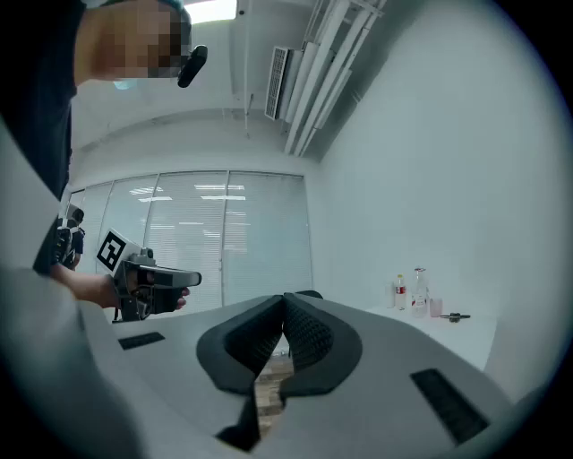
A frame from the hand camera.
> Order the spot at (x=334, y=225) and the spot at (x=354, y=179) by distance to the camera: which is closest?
spot at (x=354, y=179)
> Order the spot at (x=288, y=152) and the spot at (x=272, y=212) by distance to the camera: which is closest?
spot at (x=272, y=212)
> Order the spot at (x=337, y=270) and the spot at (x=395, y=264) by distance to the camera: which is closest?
spot at (x=395, y=264)
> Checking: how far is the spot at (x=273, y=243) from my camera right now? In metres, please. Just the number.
1.66
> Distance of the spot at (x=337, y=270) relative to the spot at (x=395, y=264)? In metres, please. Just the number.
0.79
